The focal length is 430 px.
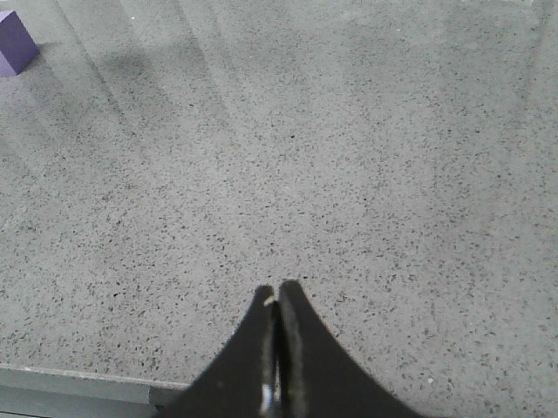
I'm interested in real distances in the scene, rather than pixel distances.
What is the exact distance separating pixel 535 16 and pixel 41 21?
67.9cm

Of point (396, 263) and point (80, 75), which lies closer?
point (396, 263)

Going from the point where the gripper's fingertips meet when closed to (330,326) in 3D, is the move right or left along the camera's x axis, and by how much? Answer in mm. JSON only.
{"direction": "right", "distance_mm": 29}

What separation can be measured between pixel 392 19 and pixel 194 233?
0.34 metres

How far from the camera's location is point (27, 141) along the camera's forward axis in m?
0.45

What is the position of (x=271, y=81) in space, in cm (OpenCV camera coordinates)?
(-0.5, -12.1, 44.3)

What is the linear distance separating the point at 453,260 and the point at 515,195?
7.0cm

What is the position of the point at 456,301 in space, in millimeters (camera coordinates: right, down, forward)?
(104, 59, 249)

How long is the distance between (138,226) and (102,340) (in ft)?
0.30

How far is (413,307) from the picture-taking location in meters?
0.25

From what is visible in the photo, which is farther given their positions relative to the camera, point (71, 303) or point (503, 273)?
point (71, 303)

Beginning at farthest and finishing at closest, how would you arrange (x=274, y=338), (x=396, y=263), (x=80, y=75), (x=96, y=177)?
1. (x=80, y=75)
2. (x=96, y=177)
3. (x=396, y=263)
4. (x=274, y=338)

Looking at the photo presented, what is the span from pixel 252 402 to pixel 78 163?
15.52 inches

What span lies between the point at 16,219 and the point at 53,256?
6.9 centimetres

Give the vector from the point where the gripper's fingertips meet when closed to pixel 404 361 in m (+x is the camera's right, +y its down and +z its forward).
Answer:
(0.066, 0.056, 0.116)

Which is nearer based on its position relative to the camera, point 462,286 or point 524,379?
point 524,379

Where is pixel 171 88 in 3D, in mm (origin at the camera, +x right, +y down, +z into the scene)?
(-114, -121, 470)

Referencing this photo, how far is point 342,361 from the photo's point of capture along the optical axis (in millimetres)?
76

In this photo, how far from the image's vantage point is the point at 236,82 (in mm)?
454

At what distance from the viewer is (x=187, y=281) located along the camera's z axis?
293 millimetres

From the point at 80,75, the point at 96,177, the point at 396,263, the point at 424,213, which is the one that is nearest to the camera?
the point at 396,263

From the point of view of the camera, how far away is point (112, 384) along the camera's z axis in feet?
0.83

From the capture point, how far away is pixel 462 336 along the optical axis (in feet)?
0.77

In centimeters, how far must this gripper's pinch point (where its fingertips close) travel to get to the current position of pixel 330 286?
15.9

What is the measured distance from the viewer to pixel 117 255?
12.64 inches

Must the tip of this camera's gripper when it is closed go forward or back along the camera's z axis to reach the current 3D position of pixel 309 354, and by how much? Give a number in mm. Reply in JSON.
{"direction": "back", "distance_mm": 38}

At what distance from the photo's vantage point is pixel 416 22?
47.0cm
